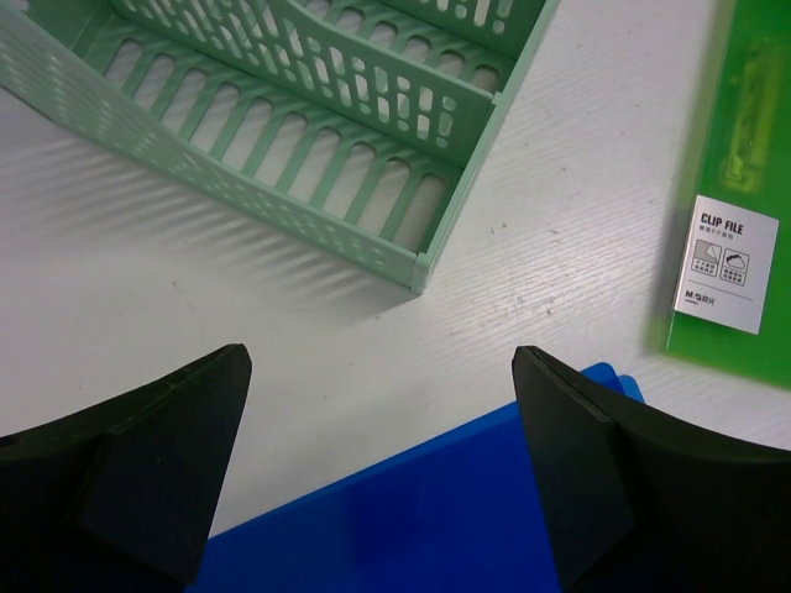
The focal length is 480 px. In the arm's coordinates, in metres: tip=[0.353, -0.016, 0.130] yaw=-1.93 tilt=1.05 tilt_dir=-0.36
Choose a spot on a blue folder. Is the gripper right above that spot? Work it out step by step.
Blue folder: pixel (407, 520)
Going straight down, the gripper lands at: (391, 367)
Error right in the image: about 0.008 m
Error up in the image: about -0.085 m
Image right, in the arm's axes = (cos(yaw), sin(yaw)) = (cos(-1.93), sin(-1.93)) = (-0.352, -0.936)
Image up, in the arm's axes = (-sin(yaw), cos(yaw)) = (0.936, -0.352)
Move = error right * image right + error up * image up = 0.008 * (-0.352, -0.936) + (-0.085) * (0.936, -0.352) = (-0.082, 0.022) m
New position = tip + move = (0.353, -0.016) + (-0.082, 0.022) = (0.271, 0.006) m
Distance to move = sqrt((-0.082)^2 + 0.022^2) = 0.085 m
Lined up (within 0.02 m)? 0.085 >= 0.02, so no
